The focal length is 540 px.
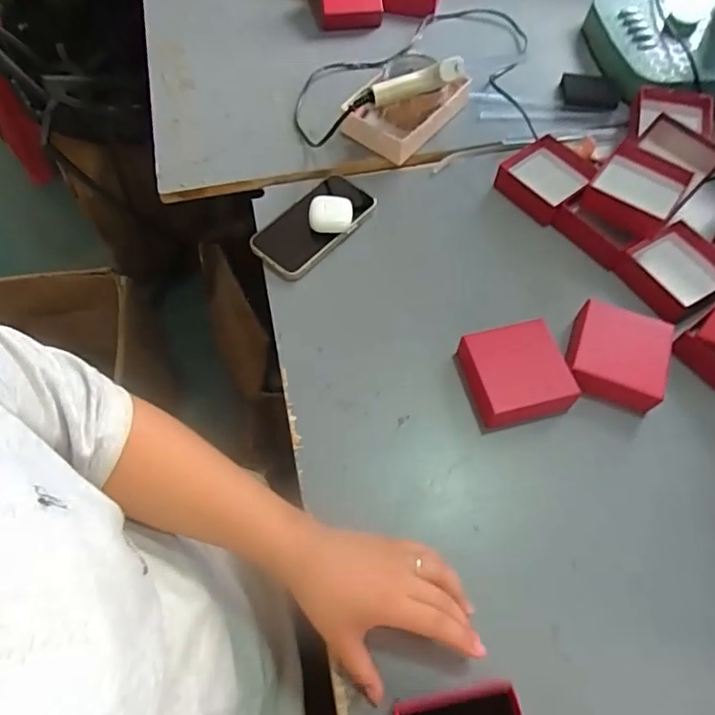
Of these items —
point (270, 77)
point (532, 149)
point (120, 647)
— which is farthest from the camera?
point (270, 77)

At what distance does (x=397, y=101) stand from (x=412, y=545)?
507 mm

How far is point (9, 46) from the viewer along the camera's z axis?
3.612 feet

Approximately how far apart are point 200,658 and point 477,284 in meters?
0.498

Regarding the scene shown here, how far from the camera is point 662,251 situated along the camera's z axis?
622 mm

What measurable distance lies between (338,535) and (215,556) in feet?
0.459

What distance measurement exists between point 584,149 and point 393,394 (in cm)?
42.7

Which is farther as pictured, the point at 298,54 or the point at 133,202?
the point at 133,202

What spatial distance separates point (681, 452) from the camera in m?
0.509

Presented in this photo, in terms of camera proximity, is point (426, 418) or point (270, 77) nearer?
point (426, 418)

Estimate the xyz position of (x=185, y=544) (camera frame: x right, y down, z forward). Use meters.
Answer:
(-0.152, 0.165, 0.473)

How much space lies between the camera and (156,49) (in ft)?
2.622

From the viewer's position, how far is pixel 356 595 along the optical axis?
1.290ft

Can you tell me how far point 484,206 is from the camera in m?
0.667

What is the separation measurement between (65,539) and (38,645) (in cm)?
4.9

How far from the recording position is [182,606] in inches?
15.46

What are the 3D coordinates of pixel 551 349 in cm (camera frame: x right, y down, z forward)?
(18.5, -0.7, 51.2)

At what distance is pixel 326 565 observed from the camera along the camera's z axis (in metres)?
0.400

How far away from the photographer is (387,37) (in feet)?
2.665

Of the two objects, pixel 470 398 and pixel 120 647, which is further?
pixel 470 398

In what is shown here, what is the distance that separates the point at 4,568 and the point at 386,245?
20.49 inches

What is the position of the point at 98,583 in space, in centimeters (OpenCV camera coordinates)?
(-14.0, 12.2, 29.0)

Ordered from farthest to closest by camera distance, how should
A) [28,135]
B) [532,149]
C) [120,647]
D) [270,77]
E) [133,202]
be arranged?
[28,135]
[133,202]
[270,77]
[532,149]
[120,647]
